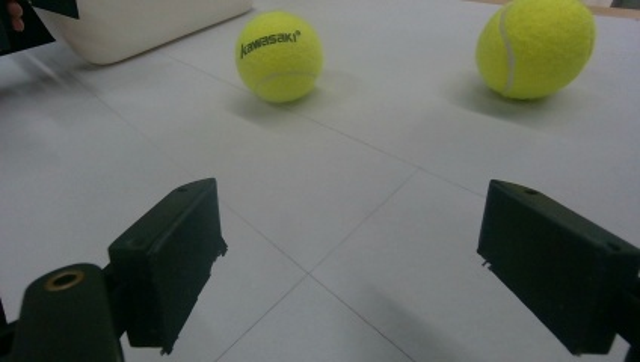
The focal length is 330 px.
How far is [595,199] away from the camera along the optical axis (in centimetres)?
16.5

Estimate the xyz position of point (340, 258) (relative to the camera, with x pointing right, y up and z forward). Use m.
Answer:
(0.010, -0.037, 0.156)

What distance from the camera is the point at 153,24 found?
1.213ft

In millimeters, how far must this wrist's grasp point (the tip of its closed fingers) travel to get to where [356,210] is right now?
66

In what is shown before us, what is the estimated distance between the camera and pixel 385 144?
215 mm

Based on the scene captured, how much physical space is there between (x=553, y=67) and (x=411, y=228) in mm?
139

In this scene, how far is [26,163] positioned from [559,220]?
1.053 feet

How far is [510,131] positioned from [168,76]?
31.2cm

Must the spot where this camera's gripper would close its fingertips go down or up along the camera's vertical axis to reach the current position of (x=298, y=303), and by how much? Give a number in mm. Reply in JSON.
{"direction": "down", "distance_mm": 47}

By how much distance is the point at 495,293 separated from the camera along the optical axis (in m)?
0.135

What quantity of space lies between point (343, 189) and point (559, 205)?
0.392 ft

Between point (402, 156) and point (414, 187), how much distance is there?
0.094ft

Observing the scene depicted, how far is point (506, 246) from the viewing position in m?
0.087

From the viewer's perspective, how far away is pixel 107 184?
0.215 meters

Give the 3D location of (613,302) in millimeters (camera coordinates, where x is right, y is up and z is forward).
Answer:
(57, -24, 63)

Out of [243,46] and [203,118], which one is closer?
[243,46]

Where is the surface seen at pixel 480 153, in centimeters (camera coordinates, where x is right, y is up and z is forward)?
(9.8, 1.7, 20.0)

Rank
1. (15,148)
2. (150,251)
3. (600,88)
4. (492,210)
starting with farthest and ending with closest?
(15,148) > (600,88) > (492,210) > (150,251)

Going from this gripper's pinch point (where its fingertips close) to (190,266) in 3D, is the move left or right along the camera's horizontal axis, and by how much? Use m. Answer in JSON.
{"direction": "left", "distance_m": 0.039}

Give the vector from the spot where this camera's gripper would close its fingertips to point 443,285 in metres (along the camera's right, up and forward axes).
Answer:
(0.044, -0.039, 0.028)

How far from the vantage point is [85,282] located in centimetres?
6.0

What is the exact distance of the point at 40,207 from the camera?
0.206 m

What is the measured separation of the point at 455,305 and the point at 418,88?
18.2cm

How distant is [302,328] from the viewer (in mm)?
134

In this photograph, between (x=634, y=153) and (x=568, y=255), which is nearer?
(x=568, y=255)

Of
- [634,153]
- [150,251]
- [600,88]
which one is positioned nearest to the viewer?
[150,251]

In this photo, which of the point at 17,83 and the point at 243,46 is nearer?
the point at 243,46
